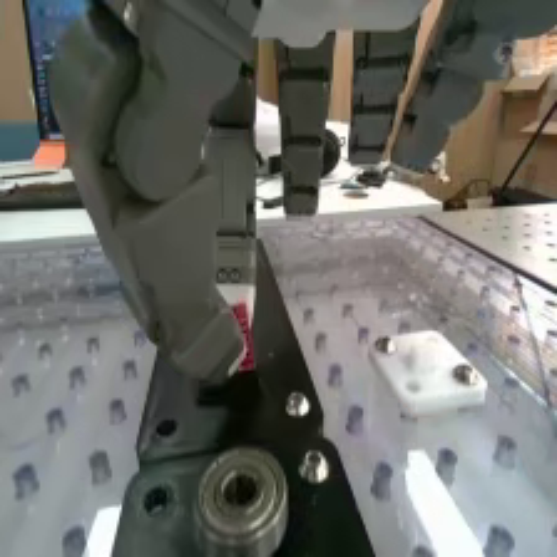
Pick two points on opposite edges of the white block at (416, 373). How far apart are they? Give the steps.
Real size: about 3.7 cm
Opposite edges: (385, 379), (471, 364)
Size in the image = sqrt((471 - 385)^2 + (379 - 364)^2) = 87 px
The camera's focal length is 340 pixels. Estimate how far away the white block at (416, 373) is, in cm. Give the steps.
Depth = focal length * real size / size in the image = 340 * 3.7 / 87 = 14.5 cm
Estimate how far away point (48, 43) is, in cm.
86.1
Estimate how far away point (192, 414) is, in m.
0.130
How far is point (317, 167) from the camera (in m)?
0.156
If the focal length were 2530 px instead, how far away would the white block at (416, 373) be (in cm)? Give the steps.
Depth = focal length * real size / size in the image = 2530 * 3.7 / 87 = 107.6 cm
